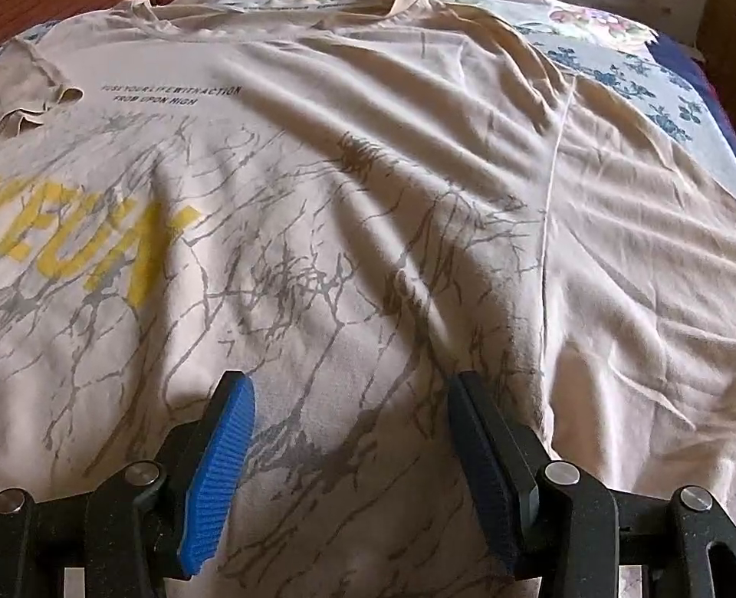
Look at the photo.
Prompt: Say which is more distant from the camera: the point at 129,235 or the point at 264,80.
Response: The point at 264,80, I'd say.

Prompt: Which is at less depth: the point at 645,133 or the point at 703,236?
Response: The point at 703,236 is closer to the camera.

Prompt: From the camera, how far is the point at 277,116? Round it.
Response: Around 23 centimeters.

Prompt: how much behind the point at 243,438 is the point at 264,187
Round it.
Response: The point at 264,187 is farther by 8 centimeters.

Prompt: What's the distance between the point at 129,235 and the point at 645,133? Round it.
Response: Estimated: 27 centimeters.

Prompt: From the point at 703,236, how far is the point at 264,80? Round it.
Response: Around 25 centimeters, point to point.

